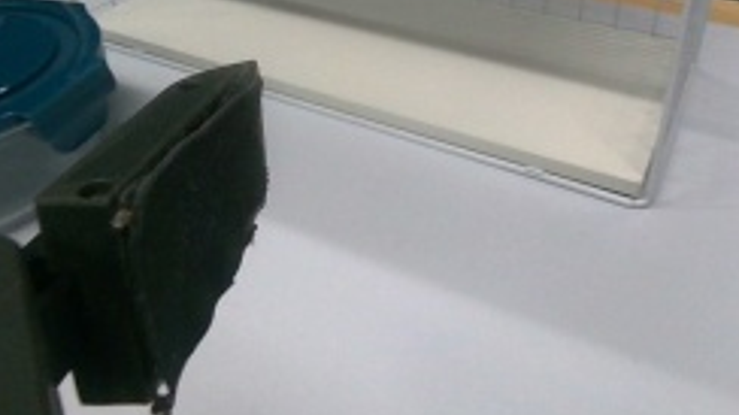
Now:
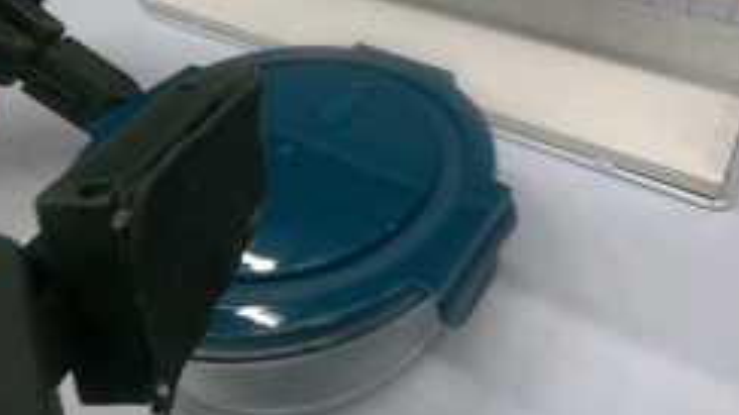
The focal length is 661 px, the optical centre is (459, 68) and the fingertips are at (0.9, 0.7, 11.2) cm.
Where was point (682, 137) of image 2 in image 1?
[606, 142]
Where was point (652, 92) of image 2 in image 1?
[579, 101]
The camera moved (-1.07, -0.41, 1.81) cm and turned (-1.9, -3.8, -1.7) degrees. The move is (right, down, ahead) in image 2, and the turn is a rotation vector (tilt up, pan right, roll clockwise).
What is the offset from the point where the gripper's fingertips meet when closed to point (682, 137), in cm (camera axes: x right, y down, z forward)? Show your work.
Same point in image 1: (606, 142)
Lens distortion: small
Corrected for the turn = (606, 142) rotated by (1.9, 3.8, 1.7) degrees = (650, 126)
Disparity in x = 650 - 682 = -32 px
Pixels from centre = 650 - 459 = 191 px
Depth = (focal length * move right - pixels from centre * move ahead) / disparity = (661 * (-1.07) - 191 * 1.81) / (-32) = (-707.27 - 345.71) / (-32) = -1052.98 / (-32) = 32.9 cm
Right of the camera = (x - centre x) * depth / focal length = (682 - 459) * 32.9 / 661 = 11.1 cm
Down from the camera = (y - centre y) * depth / focal length = (137 - 68) * 32.9 / 661 = 3.4 cm
From the fingertips = (right, down, depth) - fingertips = (11.1, 3.4, 32.9) - (0.9, 0.7, 11.2) = (10.2, 2.7, 21.7) cm
Between the fingers? no
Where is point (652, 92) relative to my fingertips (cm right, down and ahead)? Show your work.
Same point in image 1: (579, 101)
Lens distortion: small
Corrected for the turn = (579, 101) rotated by (1.9, 3.8, 1.7) degrees = (624, 84)
Disparity in x = 624 - 652 = -28 px
Pixels from centre = 624 - 459 = 165 px
Depth = (focal length * move right - pixels from centre * move ahead) / disparity = (661 * (-1.07) - 165 * 1.81) / (-28) = (-707.27 - 298.65) / (-28) = -1005.92 / (-28) = 35.9 cm
Right of the camera = (x - centre x) * depth / focal length = (652 - 459) * 35.9 / 661 = 10.5 cm
Down from the camera = (y - centre y) * depth / focal length = (92 - 68) * 35.9 / 661 = 1.3 cm
From the fingertips = (right, down, depth) - fingertips = (10.5, 1.3, 35.9) - (0.9, 0.7, 11.2) = (9.6, 0.6, 24.7) cm
Between the fingers? no
